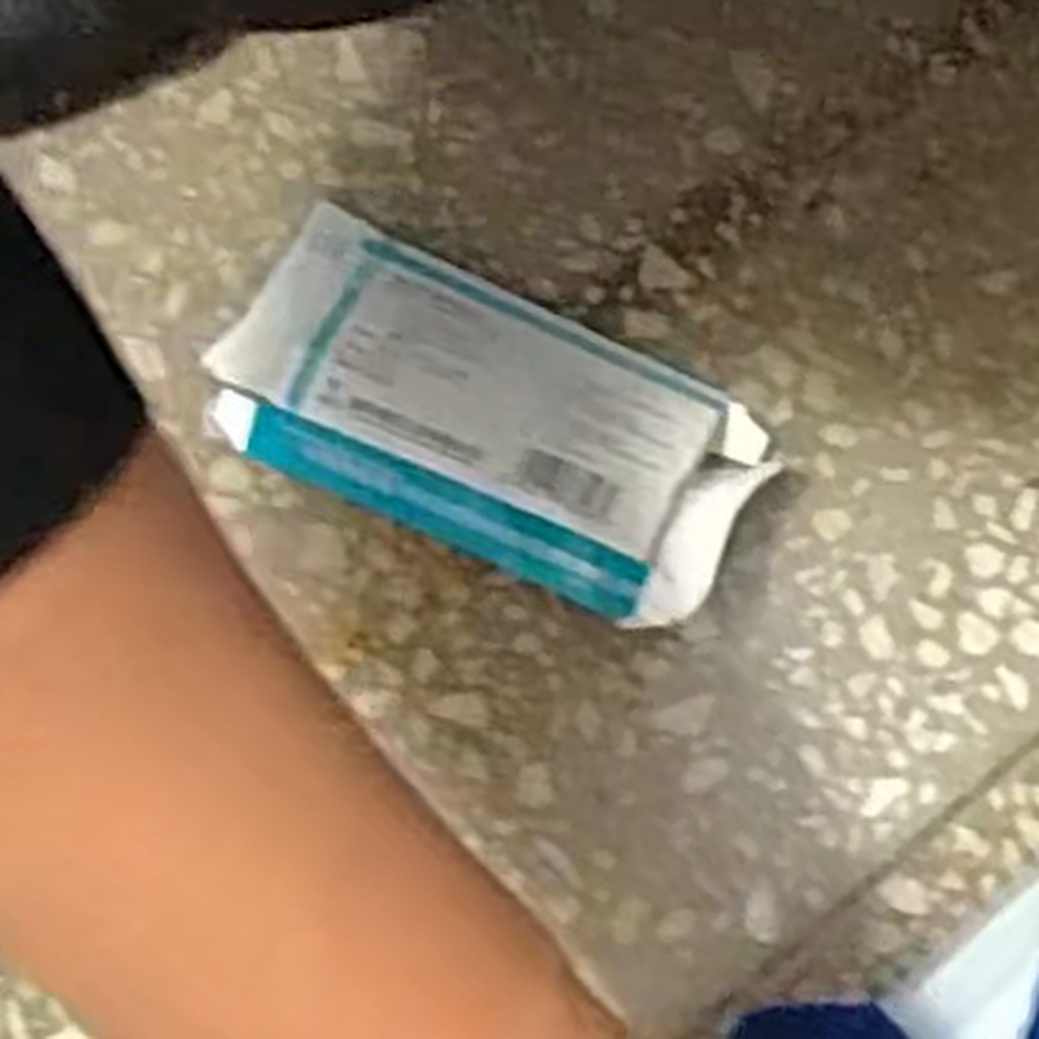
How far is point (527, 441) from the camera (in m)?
0.456
